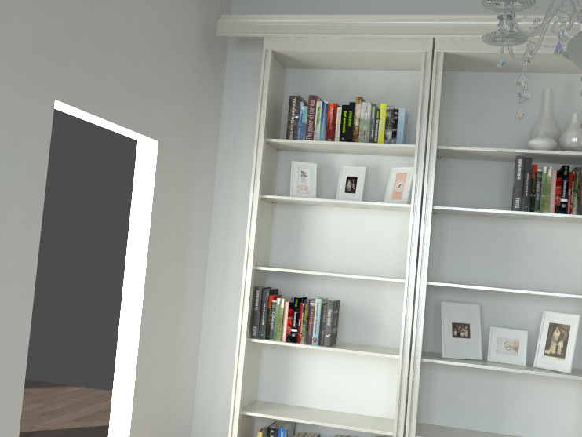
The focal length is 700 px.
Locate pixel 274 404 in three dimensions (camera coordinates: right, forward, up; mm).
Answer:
(-95, 4165, -1111)

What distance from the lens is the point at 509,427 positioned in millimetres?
3842

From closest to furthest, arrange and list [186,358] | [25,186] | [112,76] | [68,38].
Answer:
[25,186], [68,38], [112,76], [186,358]

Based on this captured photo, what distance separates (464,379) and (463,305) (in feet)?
1.43

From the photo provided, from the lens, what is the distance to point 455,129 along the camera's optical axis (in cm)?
405

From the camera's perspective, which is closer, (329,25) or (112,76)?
(112,76)

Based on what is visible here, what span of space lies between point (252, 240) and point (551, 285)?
1.69 m

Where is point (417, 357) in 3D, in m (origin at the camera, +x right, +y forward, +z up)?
(0.67, 3.64, -0.73)

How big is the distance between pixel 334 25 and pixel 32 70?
180 cm

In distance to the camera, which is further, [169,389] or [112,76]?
[169,389]

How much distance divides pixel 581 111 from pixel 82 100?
8.76ft

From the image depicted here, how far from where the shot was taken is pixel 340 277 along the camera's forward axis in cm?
416

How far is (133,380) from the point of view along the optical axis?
3.57m

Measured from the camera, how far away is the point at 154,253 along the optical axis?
369 cm

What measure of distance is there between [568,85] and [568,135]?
443 mm

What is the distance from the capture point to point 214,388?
170 inches

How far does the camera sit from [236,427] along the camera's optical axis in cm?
387

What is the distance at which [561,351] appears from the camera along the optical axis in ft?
11.8

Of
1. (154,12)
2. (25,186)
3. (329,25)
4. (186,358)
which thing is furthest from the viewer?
(186,358)

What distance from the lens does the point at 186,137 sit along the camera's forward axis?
3.96 metres

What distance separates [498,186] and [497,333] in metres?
0.84

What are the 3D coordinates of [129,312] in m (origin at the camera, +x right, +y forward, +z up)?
(-0.83, 3.61, -0.48)
